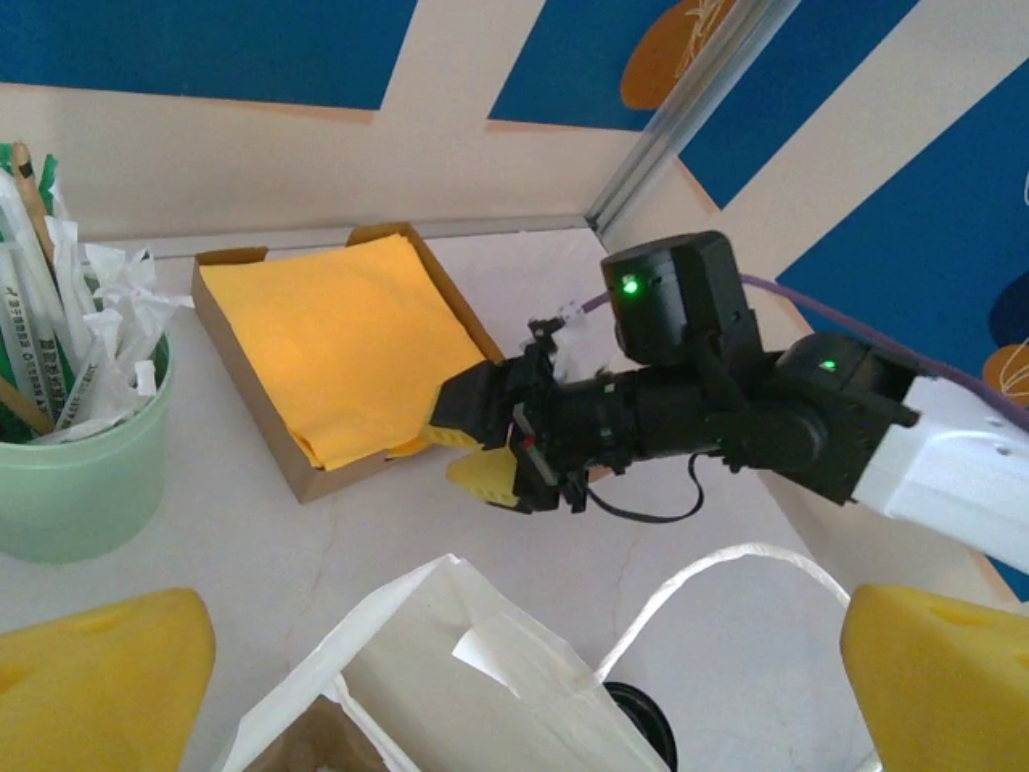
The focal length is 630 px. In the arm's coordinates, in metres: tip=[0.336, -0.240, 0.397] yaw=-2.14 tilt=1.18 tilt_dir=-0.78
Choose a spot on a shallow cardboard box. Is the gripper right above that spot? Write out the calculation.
Shallow cardboard box: pixel (312, 483)
Spot straight below the gripper: below the picture
Gap right in the picture ≈ 0.002 m
Gap up in the picture ≈ 0.197 m
Picture right, in the arm's axes = (cos(yaw), sin(yaw)) = (cos(-2.14), sin(-2.14)) = (-0.539, -0.842)
Picture up, in the arm's axes = (-sin(yaw), cos(yaw)) = (0.842, -0.539)
Move = gap right × picture right + gap up × picture up = 0.002 × (-0.539, -0.842) + 0.197 × (0.842, -0.539) = (0.165, -0.108) m
Target = tip + move = (0.336, -0.240) + (0.165, -0.108) = (0.501, -0.348) m
Distance to move = √(0.165² + (-0.108)²) = 0.197 m
Lined up (within 0.02 m)? 0.197 ≥ 0.02, so no
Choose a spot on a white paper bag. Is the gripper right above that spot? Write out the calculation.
White paper bag: pixel (447, 676)
Spot straight below the gripper: below the picture
Gap right in the picture ≈ 0.064 m
Gap up in the picture ≈ 0.046 m
Picture right, in the arm's axes = (cos(yaw), sin(yaw)) = (cos(-2.14), sin(-2.14)) = (-0.539, -0.842)
Picture up, in the arm's axes = (-sin(yaw), cos(yaw)) = (0.842, -0.539)
Move = gap right × picture right + gap up × picture up = 0.064 × (-0.539, -0.842) + 0.046 × (0.842, -0.539) = (0.004, -0.079) m
Target = tip + move = (0.336, -0.240) + (0.004, -0.079) = (0.340, -0.319) m
Distance to move = √(0.004² + (-0.079)²) = 0.079 m
Lined up (within 0.02 m)? 0.079 ≥ 0.02, so no
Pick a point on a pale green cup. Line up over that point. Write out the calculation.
Pale green cup: pixel (76, 499)
Spot straight below the gripper: below the picture
Gap right in the picture ≈ -0.120 m
Gap up in the picture ≈ 0.128 m
Picture right, in the arm's axes = (cos(yaw), sin(yaw)) = (cos(-2.14), sin(-2.14)) = (-0.539, -0.842)
Picture up, in the arm's axes = (-sin(yaw), cos(yaw)) = (0.842, -0.539)
Move = gap right × picture right + gap up × picture up = -0.120 × (-0.539, -0.842) + 0.128 × (0.842, -0.539) = (0.172, 0.032) m
Target = tip + move = (0.336, -0.240) + (0.172, 0.032) = (0.508, -0.208) m
Distance to move = √(0.172² + 0.032²) = 0.175 m
Already lined up (within 0.02 m)? 0.175 ≥ 0.02, so no
